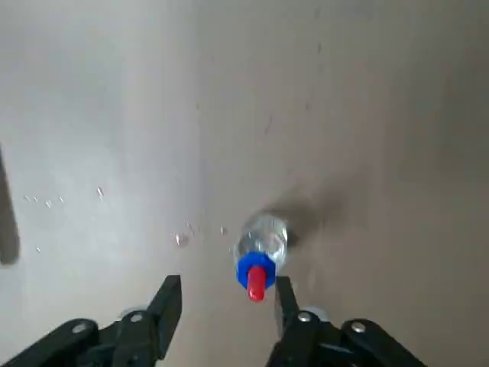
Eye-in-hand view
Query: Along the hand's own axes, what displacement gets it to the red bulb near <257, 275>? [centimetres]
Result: 1.8 centimetres to the right; 3.1 centimetres down; 8.8 centimetres forward
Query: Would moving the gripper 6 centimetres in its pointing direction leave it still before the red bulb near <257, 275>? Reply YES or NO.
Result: YES
